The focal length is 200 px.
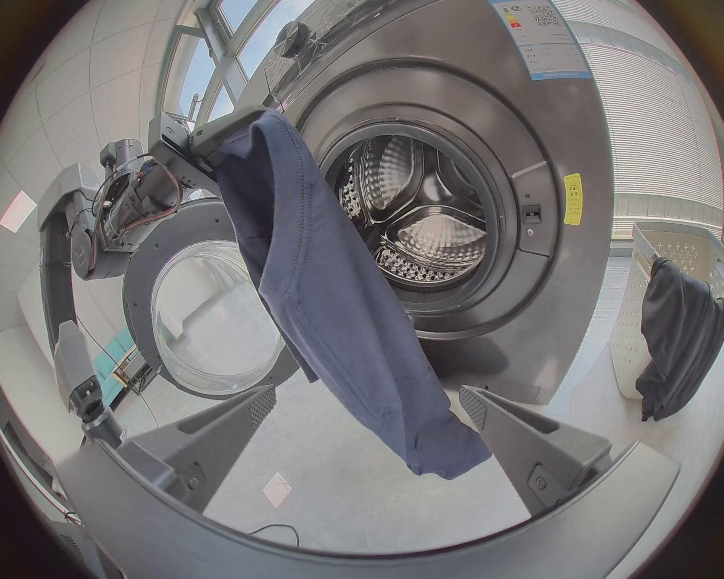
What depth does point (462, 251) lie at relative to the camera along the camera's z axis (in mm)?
522

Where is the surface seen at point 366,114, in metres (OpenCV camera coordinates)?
(0.005, -0.219, 0.194)

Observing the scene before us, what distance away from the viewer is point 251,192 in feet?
0.513

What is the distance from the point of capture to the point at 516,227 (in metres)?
0.186

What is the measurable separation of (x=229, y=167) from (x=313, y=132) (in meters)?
0.167

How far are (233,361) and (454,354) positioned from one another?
477 mm

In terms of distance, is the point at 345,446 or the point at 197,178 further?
the point at 345,446

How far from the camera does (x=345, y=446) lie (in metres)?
0.458

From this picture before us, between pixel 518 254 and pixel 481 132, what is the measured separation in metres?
0.147

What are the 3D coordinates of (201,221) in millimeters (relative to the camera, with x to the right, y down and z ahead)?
(-289, -124, 281)

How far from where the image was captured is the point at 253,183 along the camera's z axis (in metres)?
0.153

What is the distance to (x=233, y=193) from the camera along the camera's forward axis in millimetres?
150

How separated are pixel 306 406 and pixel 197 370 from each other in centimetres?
42.0

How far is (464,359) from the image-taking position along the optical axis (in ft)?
1.201

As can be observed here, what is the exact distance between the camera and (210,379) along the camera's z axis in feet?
1.086

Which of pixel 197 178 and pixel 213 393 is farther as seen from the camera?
pixel 213 393

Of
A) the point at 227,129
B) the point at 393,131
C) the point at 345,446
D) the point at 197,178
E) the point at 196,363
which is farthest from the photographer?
the point at 345,446

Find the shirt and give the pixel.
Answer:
(333, 302)
